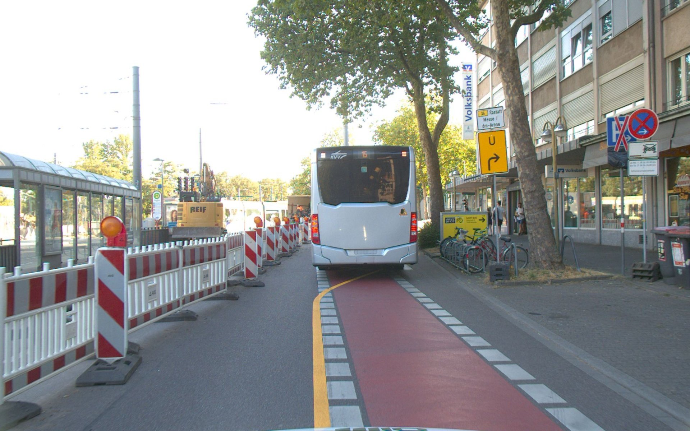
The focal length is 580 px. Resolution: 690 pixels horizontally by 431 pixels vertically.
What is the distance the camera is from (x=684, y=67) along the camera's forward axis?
17.1 m

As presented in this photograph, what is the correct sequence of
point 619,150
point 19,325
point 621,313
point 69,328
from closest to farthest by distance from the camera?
point 19,325 < point 69,328 < point 621,313 < point 619,150

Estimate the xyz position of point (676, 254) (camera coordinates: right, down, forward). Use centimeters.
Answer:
(608, 75, 1083)

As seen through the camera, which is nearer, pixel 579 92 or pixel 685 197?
pixel 685 197

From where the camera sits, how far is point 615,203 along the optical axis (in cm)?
2220

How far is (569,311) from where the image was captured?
9064 millimetres

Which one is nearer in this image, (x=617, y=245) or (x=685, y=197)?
(x=685, y=197)

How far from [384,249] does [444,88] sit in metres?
12.2

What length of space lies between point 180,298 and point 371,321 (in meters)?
2.85

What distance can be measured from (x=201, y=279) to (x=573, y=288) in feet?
23.5

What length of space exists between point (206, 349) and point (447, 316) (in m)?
3.79

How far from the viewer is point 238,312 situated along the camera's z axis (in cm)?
923

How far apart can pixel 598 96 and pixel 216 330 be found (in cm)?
1931

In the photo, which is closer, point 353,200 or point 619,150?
point 353,200

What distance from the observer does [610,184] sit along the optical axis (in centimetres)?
2229

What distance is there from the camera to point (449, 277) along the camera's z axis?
1423 centimetres

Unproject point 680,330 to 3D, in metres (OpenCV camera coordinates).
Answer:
(4.26, 1.46, 7.49)

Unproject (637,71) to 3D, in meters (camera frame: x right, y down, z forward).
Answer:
(9.72, -4.54, 19.64)

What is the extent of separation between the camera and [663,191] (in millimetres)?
17950

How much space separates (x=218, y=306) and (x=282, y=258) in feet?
39.5

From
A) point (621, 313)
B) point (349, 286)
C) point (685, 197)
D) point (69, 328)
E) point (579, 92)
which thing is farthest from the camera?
point (579, 92)

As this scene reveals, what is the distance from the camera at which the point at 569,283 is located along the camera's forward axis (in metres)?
11.8

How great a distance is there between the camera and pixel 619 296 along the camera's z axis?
33.7 feet
